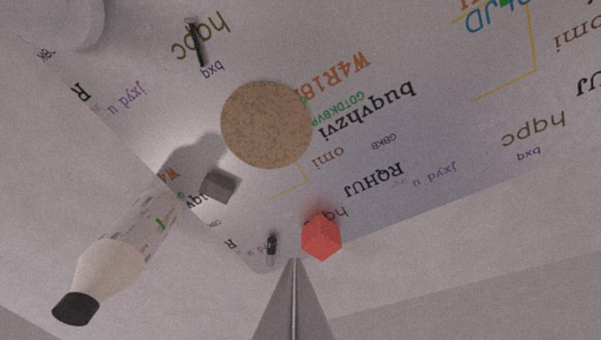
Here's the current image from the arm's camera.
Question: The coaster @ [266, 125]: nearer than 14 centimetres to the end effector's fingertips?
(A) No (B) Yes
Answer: (A)

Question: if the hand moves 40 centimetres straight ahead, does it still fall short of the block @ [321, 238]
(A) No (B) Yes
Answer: (A)

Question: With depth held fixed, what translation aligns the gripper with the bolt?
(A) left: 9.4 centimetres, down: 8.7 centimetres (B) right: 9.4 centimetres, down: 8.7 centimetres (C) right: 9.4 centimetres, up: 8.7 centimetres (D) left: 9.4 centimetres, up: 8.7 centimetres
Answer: (D)

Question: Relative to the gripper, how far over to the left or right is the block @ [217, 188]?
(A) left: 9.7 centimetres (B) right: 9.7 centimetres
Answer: (A)

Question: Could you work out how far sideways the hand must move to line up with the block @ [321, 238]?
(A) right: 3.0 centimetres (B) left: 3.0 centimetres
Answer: (A)

